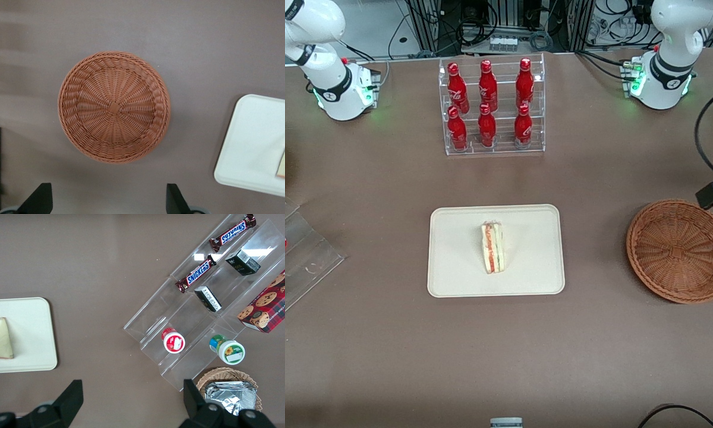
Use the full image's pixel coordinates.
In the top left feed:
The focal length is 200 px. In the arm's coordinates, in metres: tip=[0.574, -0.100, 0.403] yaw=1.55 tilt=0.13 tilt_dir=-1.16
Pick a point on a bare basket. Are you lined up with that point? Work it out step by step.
Bare basket: pixel (114, 107)
Where the gripper would land: (136, 112)
Offset right in the picture ~ -0.060 m
Offset up in the picture ~ 0.015 m
Picture right, in the arm's axes = (cos(yaw), sin(yaw)) = (cos(1.55), sin(1.55)) = (0.021, 1.000)
Picture up, in the arm's axes = (-sin(yaw), cos(yaw)) = (-1.000, 0.021)
Move = offset right * picture right + offset up * picture up = -0.060 * (0.021, 1.000) + 0.015 * (-1.000, 0.021) = (-0.016, -0.060) m
Target = tip + move = (0.574, -0.100) + (-0.016, -0.060) = (0.558, -0.160) m
Distance to move = sqrt((-0.016)**2 + (-0.060)**2) = 0.062 m
Lined up (within 0.02 m)? 0.062 >= 0.02, so no
